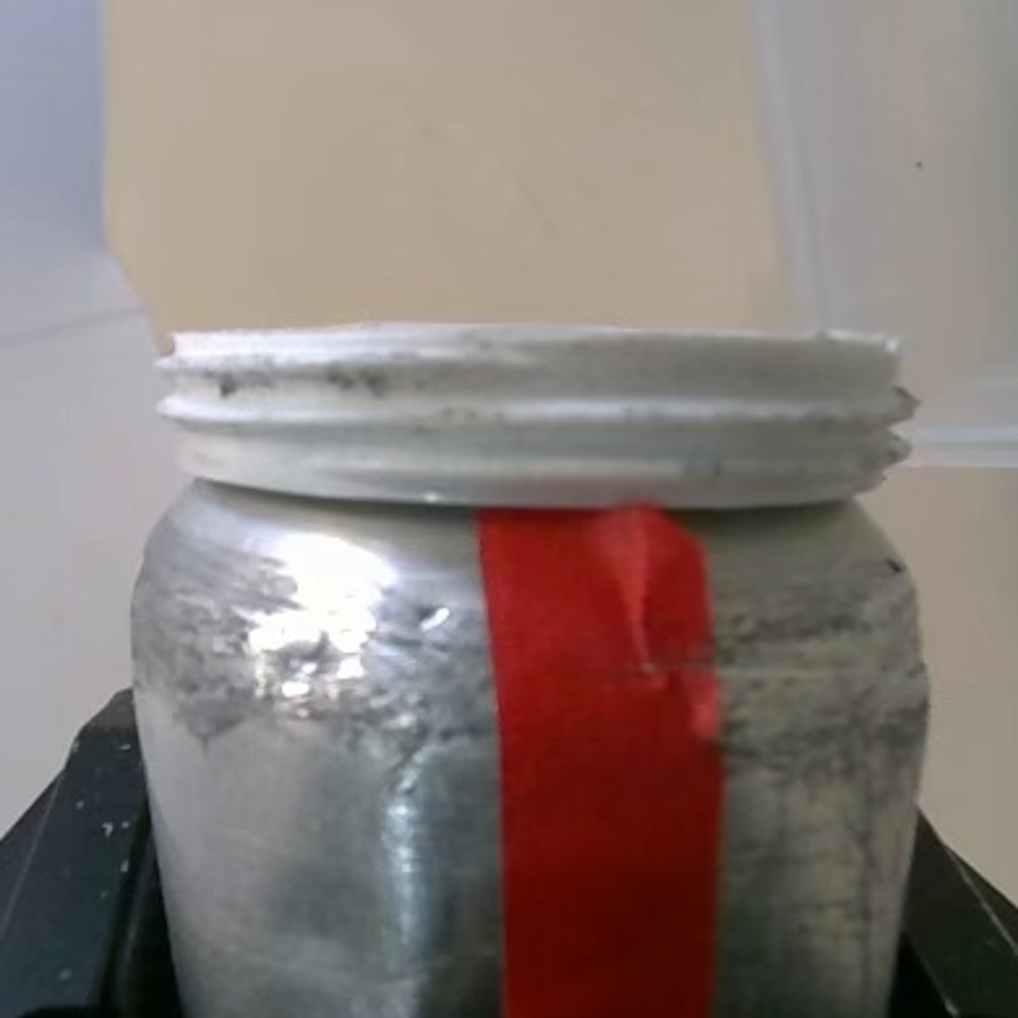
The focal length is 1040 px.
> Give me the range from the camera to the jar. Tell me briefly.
Roughly 0.054 metres.
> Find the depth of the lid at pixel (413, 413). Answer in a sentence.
That's 0.057 metres.
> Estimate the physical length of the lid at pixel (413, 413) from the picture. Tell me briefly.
0.044 metres or so.
